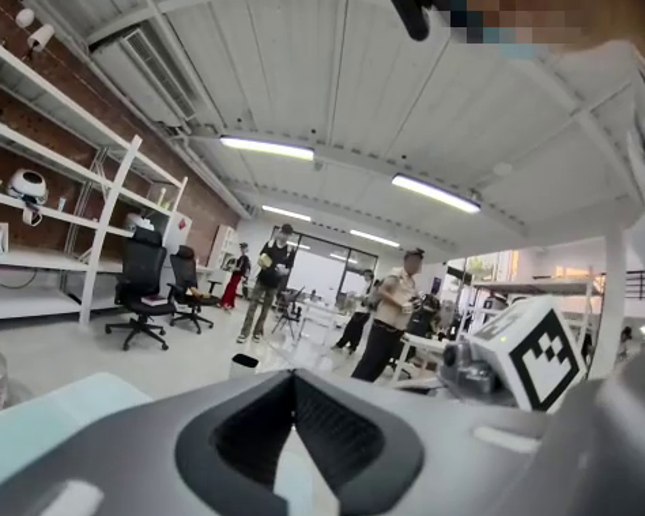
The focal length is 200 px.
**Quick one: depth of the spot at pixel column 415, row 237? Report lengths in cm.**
442.5 centimeters or so.

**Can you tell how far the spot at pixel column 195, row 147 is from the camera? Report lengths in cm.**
Around 300.6 centimeters.

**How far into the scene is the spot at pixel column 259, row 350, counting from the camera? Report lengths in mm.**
It's about 2424 millimeters away.

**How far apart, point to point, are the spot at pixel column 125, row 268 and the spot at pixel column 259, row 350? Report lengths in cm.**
184.2 centimeters or so.

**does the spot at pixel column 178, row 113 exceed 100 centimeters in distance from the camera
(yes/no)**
Yes

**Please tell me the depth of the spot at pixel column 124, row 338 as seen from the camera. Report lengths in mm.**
1286 millimeters.

